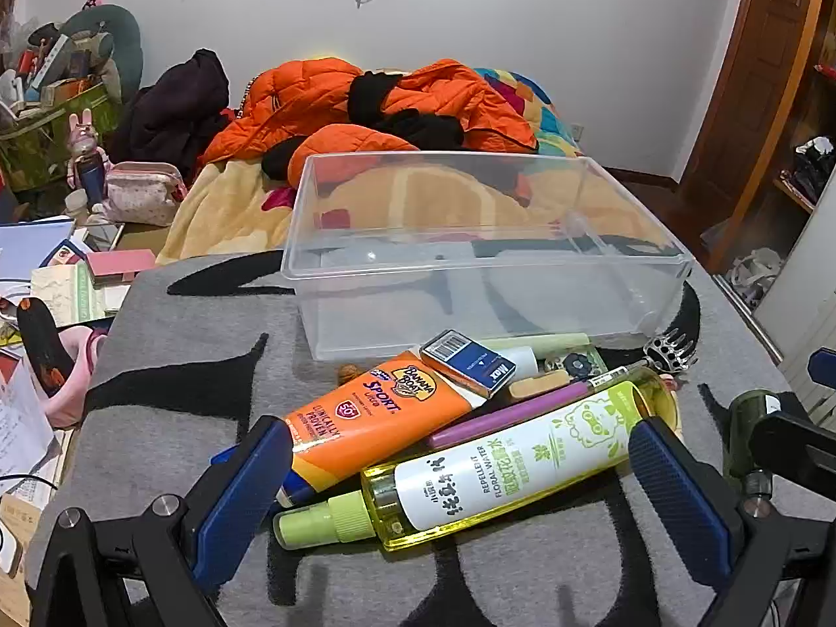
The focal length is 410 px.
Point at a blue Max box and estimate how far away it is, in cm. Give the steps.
Position in the image: (471, 364)
Endpoints: (429, 340), (506, 384)
Size in pixels = √((506 - 429)² + (384 - 340)²) = 89 px
Real size ≈ 5.1 cm
Depth = focal length · real size / size in pixels = 410 · 5.1 / 89 = 23.5 cm
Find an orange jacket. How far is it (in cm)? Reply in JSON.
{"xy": [356, 104], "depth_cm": 68.7}
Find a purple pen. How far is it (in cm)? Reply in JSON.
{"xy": [507, 413], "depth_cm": 20.3}
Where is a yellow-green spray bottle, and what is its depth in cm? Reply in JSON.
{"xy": [494, 466], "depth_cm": 17.3}
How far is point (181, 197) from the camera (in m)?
0.710
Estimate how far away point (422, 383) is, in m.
0.210
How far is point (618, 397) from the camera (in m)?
0.202
